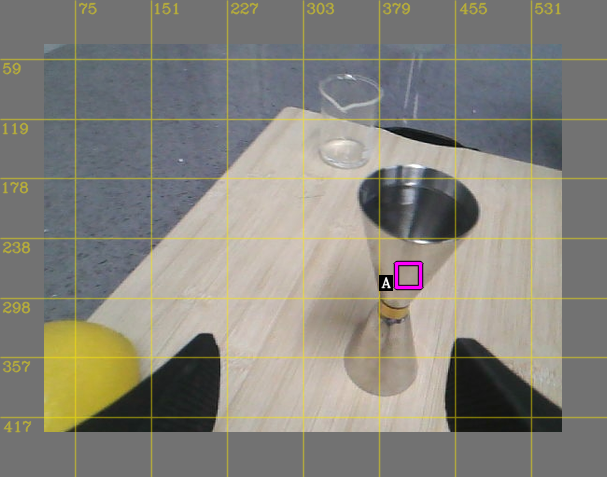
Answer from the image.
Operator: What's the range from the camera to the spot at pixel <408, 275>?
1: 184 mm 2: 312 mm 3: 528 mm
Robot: 1
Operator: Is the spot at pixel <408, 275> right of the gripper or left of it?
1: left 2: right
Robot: 2
